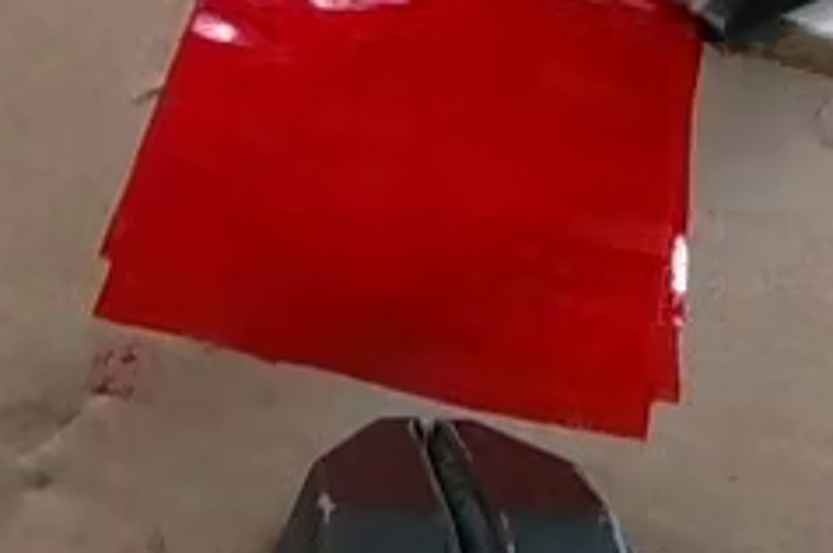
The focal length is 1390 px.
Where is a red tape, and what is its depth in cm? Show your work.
Position in the image: (414, 166)
Edge pixels: (159, 107), (685, 226)
Apparent size = sqrt((685 - 159)**2 + (226 - 107)**2) = 539 px
Real size ~ 4.5 cm
Depth = focal length * real size / apparent size = 1390 * 4.5 / 539 = 11.6 cm
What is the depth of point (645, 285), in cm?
11.2
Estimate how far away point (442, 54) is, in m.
0.12
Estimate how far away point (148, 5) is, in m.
0.12
